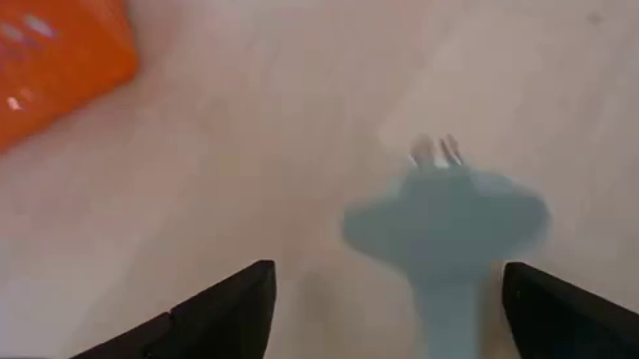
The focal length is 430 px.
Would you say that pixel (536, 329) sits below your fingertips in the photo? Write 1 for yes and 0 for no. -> 1
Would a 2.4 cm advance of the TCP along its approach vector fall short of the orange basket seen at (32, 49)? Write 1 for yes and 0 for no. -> 1
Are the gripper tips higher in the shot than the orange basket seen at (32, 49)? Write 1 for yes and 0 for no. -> 0
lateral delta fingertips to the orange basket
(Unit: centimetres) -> 11 to the left
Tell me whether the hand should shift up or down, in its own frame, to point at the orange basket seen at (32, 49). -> up
